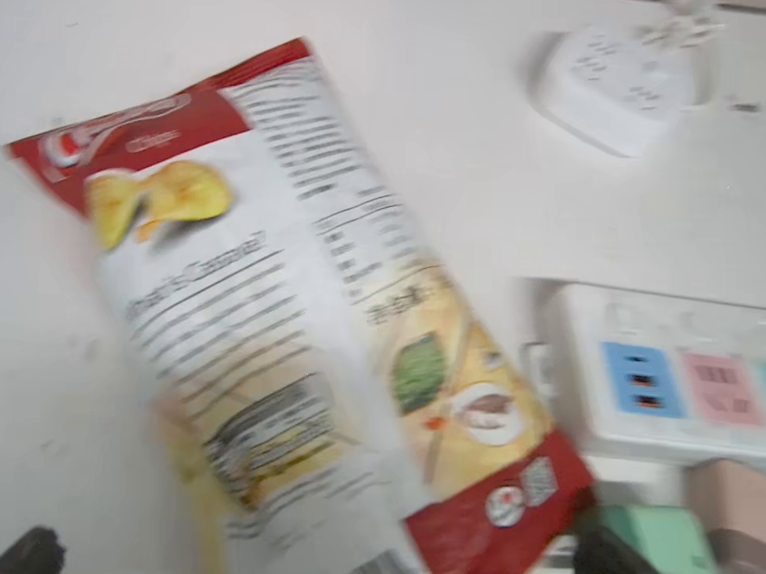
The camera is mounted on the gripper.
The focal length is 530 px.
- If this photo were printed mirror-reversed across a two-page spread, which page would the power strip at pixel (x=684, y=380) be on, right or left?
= left
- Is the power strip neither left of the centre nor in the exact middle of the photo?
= yes
